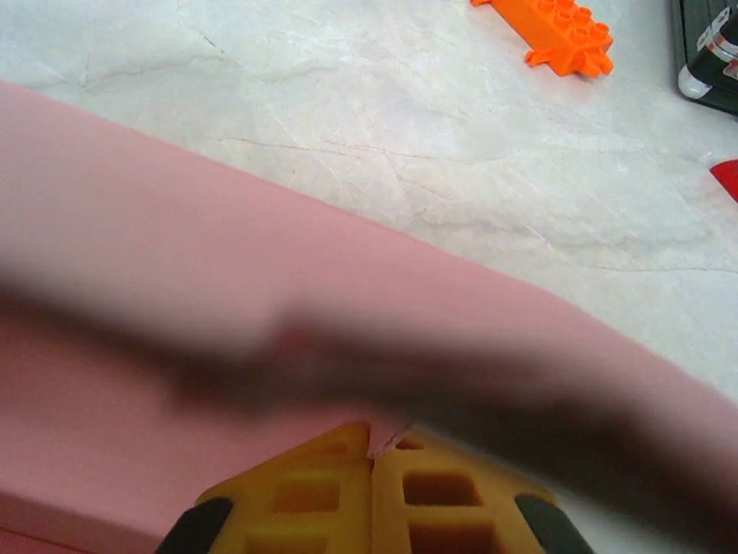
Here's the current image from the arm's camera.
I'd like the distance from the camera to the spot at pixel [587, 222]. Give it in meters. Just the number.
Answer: 0.219
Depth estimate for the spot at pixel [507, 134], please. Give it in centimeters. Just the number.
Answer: 24.2
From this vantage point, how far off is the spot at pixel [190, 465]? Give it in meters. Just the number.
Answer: 0.141
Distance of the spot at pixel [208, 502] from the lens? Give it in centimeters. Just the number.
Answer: 6.3
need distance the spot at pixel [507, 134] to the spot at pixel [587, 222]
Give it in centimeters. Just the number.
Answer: 6.3
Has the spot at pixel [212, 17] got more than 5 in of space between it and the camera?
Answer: yes
